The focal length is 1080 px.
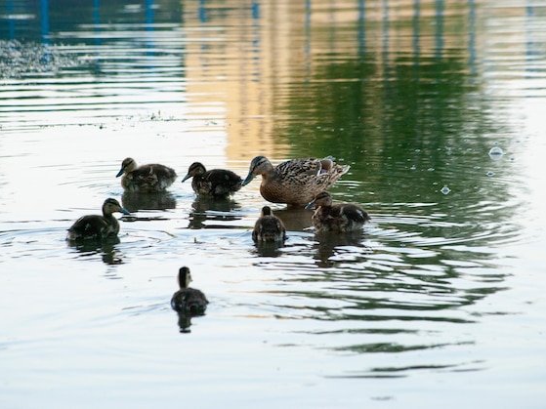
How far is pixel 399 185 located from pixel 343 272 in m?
4.36

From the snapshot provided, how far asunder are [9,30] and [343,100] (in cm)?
2573

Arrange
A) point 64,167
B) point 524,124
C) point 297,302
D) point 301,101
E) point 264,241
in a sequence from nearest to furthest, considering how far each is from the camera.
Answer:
point 297,302, point 264,241, point 64,167, point 524,124, point 301,101

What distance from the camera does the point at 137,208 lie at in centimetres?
1355

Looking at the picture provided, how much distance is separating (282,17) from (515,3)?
637 inches

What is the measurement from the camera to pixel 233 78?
27.4m

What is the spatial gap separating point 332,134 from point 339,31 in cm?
2631

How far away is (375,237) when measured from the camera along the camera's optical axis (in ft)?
37.1

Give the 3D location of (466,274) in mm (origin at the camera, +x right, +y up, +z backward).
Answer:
(1736, -631, -9735)

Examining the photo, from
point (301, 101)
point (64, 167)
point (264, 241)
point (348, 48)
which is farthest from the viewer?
point (348, 48)

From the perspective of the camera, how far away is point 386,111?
21.3m

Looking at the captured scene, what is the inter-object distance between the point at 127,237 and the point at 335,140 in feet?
23.3

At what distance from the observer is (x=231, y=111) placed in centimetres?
2177

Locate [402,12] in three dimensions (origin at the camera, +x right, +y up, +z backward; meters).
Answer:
(6.82, 10.10, -56.91)

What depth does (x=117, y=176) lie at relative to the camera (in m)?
14.8

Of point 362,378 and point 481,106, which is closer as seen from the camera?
point 362,378

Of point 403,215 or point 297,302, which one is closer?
point 297,302

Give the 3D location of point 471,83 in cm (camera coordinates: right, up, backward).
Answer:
(470, 287, -2572)

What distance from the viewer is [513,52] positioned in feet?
110

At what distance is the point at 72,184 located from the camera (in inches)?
583

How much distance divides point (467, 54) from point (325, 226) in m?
22.7

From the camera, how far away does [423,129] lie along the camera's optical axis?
744 inches
